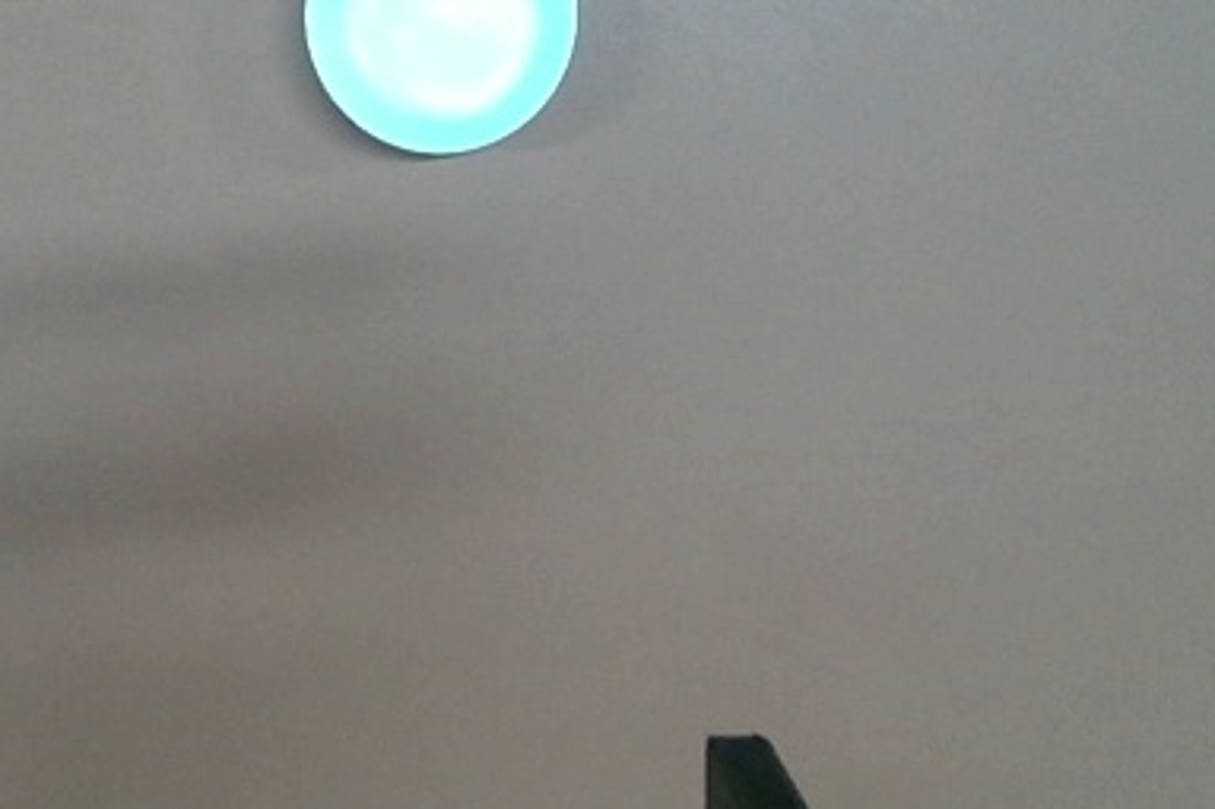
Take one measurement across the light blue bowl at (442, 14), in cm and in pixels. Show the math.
Real span ≈ 12.2 cm
Edges: (306, 15), (575, 15)
Span in the image = 575 − 306 = 269 px
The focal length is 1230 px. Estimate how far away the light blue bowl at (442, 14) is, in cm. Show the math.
Depth = focal length × real span / span in the image = 1230 × 12.2 / 269 = 55.8 cm
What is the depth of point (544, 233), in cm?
60.0
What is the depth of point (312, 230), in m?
0.603
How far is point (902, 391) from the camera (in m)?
0.609
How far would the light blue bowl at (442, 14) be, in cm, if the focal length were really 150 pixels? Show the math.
Depth = focal length × real span / span in the image = 150 × 12.2 / 269 = 6.8 cm
